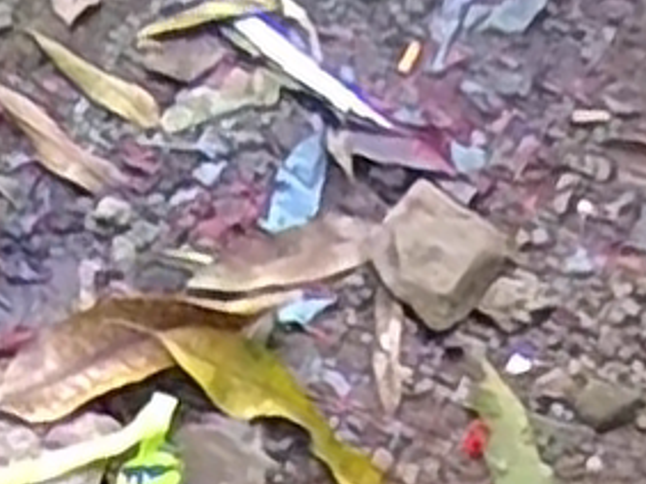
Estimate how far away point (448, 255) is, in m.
0.872
